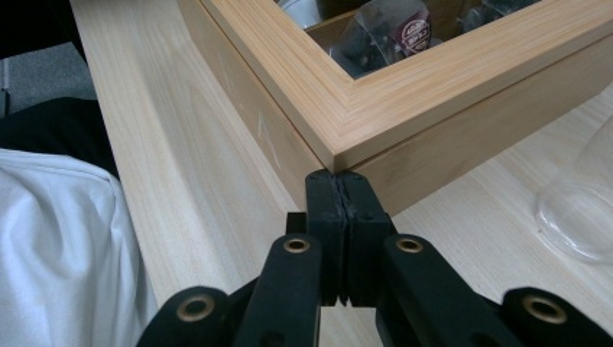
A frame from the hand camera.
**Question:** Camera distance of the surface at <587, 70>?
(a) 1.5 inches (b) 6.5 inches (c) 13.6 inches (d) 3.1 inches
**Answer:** (b) 6.5 inches

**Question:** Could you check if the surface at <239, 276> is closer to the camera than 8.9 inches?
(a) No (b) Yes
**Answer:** (b) Yes

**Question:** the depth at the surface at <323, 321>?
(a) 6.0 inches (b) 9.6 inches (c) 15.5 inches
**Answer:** (a) 6.0 inches

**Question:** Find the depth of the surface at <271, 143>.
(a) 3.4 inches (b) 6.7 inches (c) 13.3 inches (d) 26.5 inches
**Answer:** (b) 6.7 inches

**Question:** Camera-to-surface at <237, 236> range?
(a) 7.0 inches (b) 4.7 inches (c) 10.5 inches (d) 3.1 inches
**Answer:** (a) 7.0 inches

